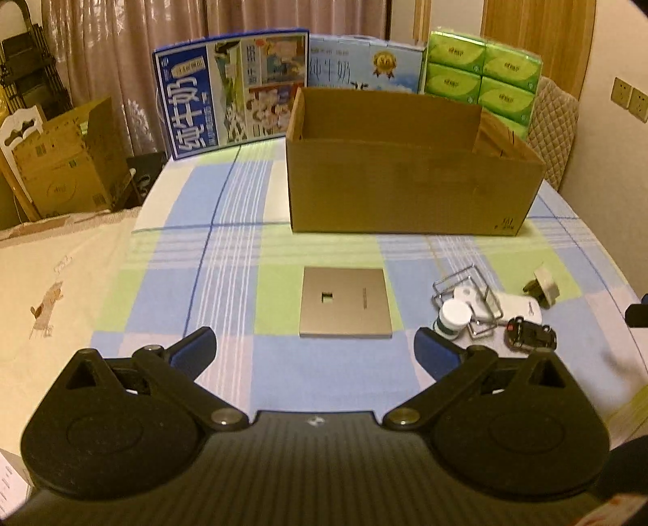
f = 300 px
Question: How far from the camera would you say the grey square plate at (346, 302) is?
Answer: The camera is 11.8 inches from the grey square plate at (346, 302).

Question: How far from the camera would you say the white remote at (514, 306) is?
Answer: The camera is 11.0 inches from the white remote at (514, 306).

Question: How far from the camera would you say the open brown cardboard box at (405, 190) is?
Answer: The camera is 13.1 inches from the open brown cardboard box at (405, 190).

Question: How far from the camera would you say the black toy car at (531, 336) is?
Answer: The camera is 9.7 inches from the black toy car at (531, 336).

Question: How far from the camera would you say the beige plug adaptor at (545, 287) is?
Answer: The camera is 10.7 inches from the beige plug adaptor at (545, 287).

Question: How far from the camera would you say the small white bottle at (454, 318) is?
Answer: The camera is 10.1 inches from the small white bottle at (454, 318).

